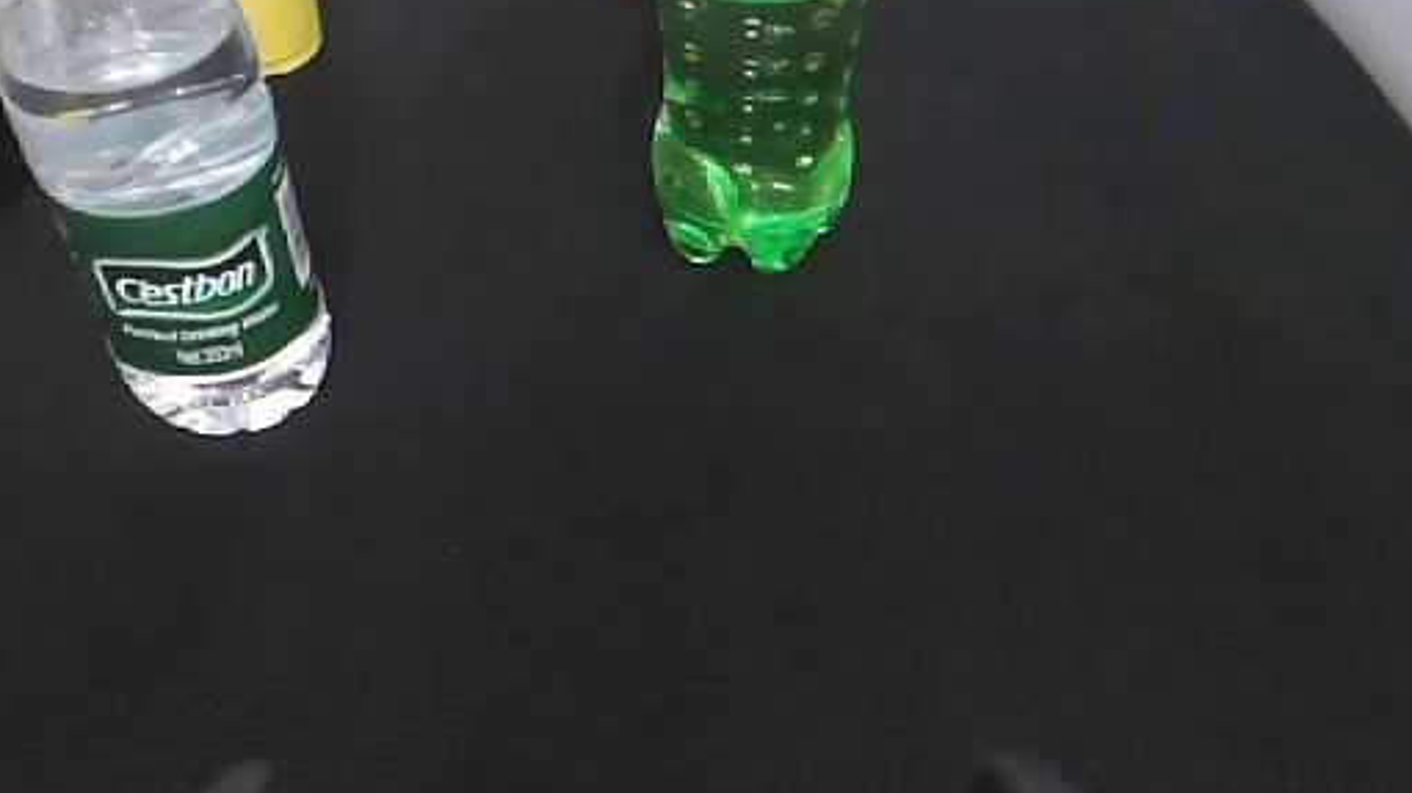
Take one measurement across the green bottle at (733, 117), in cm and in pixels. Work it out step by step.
True span ≈ 5.5 cm
Edges: (659, 116), (855, 119)
Apparent span = √((855 - 659)² + (119 - 116)²) = 196 px
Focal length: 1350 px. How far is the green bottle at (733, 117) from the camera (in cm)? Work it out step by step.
Depth = focal length × true span / apparent span = 1350 × 5.5 / 196 = 37.9 cm
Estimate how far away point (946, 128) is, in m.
0.434
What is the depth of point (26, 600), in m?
0.319
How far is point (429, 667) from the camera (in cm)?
30.7
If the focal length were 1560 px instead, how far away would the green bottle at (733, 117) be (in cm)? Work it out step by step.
Depth = focal length × true span / apparent span = 1560 × 5.5 / 196 = 43.8 cm
